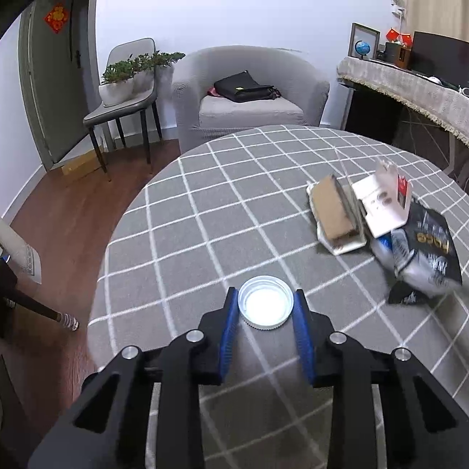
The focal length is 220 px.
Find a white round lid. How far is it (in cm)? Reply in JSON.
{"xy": [266, 307], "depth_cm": 12.0}
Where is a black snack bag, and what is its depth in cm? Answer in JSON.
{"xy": [426, 253], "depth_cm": 12.2}
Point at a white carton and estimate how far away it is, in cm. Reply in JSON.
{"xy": [382, 206], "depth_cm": 15.1}
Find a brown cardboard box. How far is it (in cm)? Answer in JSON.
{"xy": [334, 213], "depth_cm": 15.1}
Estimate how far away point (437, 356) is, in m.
0.10
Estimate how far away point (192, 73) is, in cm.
73.8
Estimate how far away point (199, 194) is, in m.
0.19
